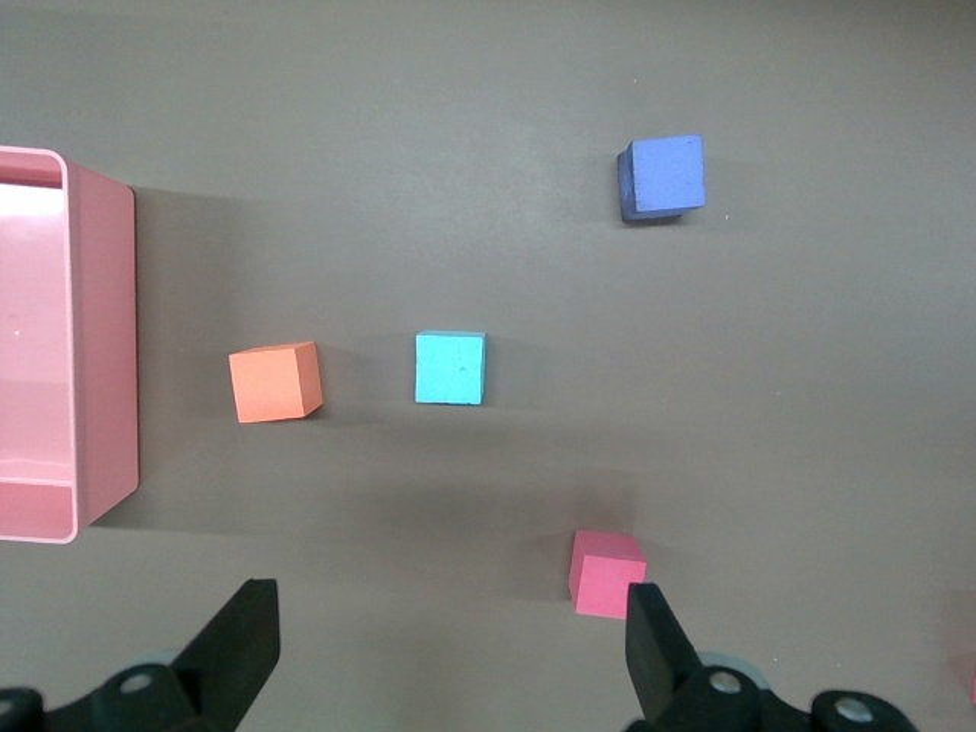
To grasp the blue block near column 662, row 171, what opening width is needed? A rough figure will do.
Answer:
0.07 meters.
